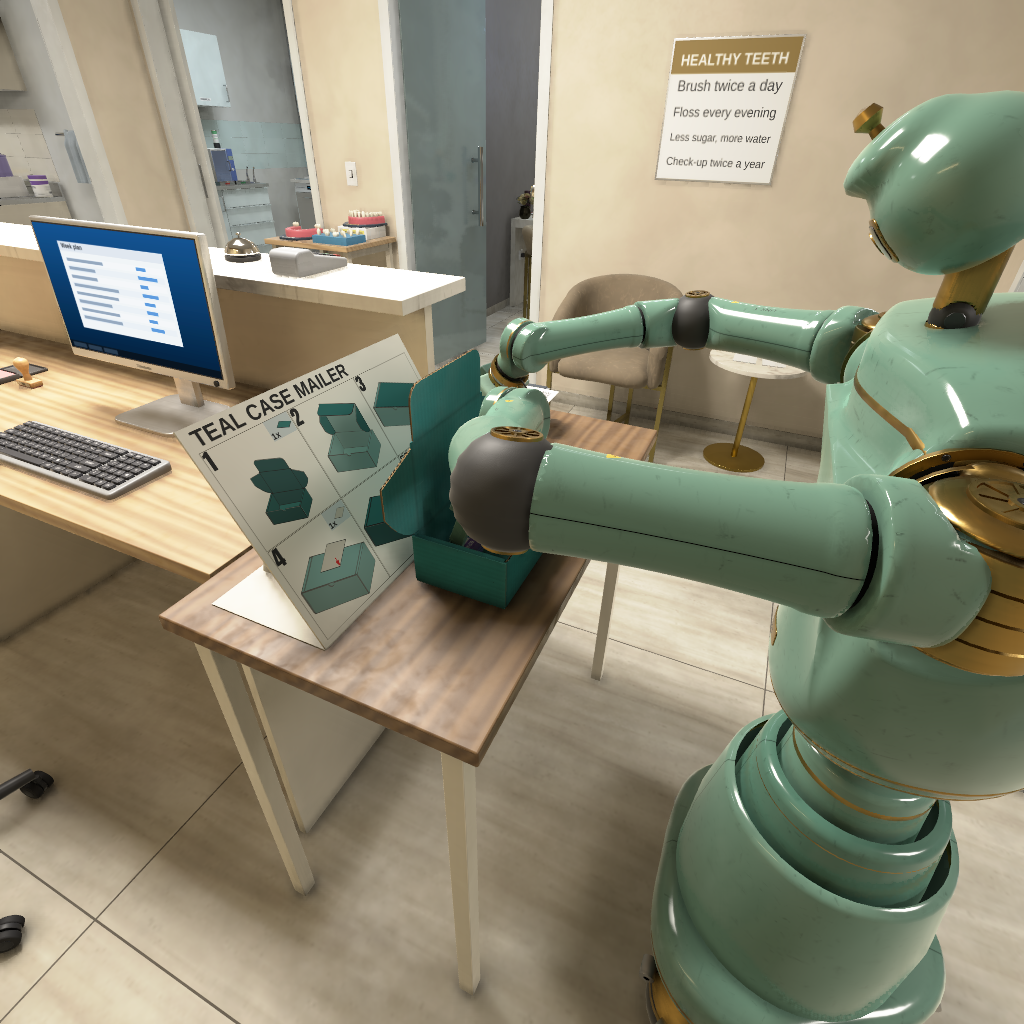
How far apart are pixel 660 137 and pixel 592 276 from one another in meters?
0.68

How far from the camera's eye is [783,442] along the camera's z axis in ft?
9.89

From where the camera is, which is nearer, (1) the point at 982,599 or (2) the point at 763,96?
(1) the point at 982,599

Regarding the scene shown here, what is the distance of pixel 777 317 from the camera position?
821mm

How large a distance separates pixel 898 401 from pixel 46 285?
219.4cm

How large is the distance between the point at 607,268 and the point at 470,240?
1334 millimetres

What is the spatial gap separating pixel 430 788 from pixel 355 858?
21.9 centimetres

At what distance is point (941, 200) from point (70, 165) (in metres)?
5.66

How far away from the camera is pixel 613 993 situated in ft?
3.47

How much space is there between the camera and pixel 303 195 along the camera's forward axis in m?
6.65

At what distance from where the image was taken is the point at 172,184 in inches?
150.01

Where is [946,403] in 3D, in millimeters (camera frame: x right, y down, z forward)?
(308, -77, 400)

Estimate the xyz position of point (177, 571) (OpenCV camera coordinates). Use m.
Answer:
(-0.542, 0.096, 0.913)

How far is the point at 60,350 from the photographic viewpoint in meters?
1.74

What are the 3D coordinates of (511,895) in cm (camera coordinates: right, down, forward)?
(-0.1, 81.1, 119.2)

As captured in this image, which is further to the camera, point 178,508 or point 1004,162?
point 178,508

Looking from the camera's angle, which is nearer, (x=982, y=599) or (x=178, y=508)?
(x=982, y=599)

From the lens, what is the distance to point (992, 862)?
1268mm

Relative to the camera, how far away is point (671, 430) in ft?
10.33

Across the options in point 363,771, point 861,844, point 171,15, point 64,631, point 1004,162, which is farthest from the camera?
point 171,15

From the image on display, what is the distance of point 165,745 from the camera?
146.5cm

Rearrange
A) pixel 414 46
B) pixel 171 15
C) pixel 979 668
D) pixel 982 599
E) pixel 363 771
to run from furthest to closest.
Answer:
pixel 171 15, pixel 414 46, pixel 363 771, pixel 979 668, pixel 982 599

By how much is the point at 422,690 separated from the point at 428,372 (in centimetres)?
82.3
